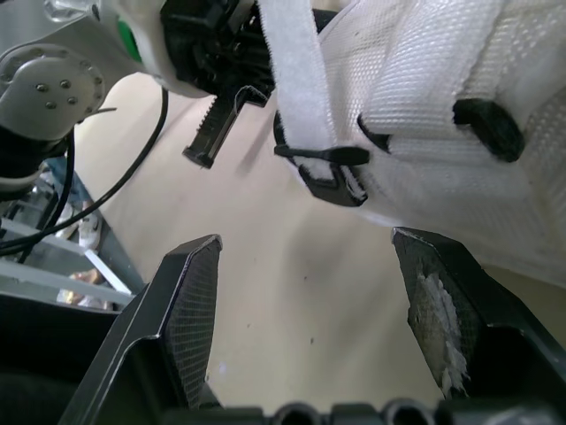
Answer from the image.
* **sensor-to-surface at 276,232 distance:** 7 in.
* **far object the surface at 324,111 vs the surface at 263,316:** The surface at 263,316.
* **the surface at 206,351/the surface at 351,192 farther from lens:** The surface at 351,192.
* **viewer distance to the surface at 22,35:** 7 in.
